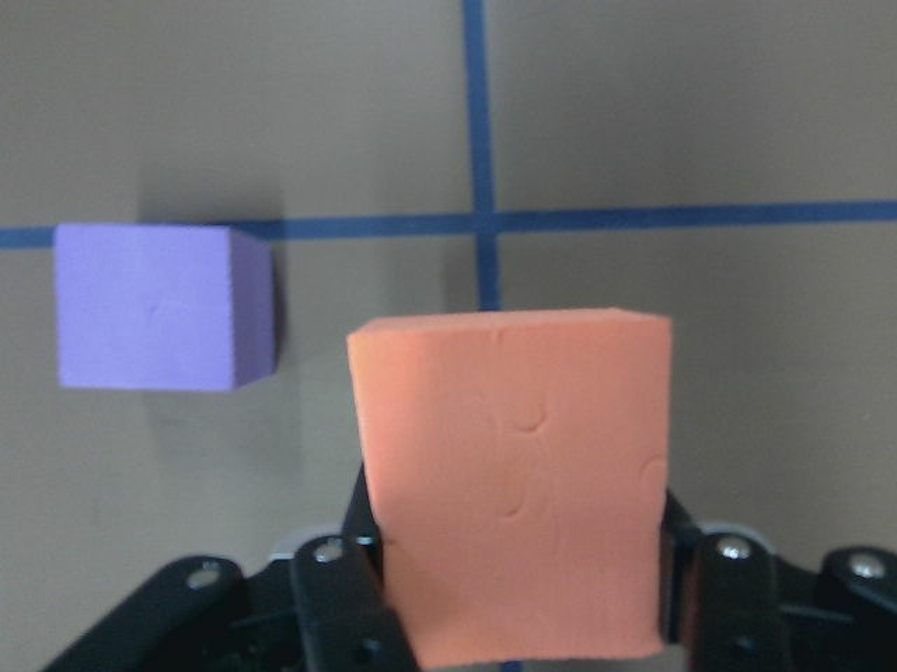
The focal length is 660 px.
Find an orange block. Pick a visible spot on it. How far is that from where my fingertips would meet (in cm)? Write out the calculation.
Where the fingertips would meet: pixel (507, 492), depth ≈ 15.9 cm
Orange block: pixel (512, 427), depth ≈ 12.4 cm
Ahead = object depth − fingertip depth = 12.4 − 15.9 = -3.5 cm
Right of the fingertips ≈ -0.2 cm
Down from the fingertips ≈ -2.1 cm
Straight-line distance = √(ahead² + right² + down²) = √((-3.5)² + (-0.2)² + (-2.1)²) = 4.1 cm
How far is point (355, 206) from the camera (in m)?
0.297
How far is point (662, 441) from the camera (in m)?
0.125
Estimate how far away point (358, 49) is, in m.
0.296
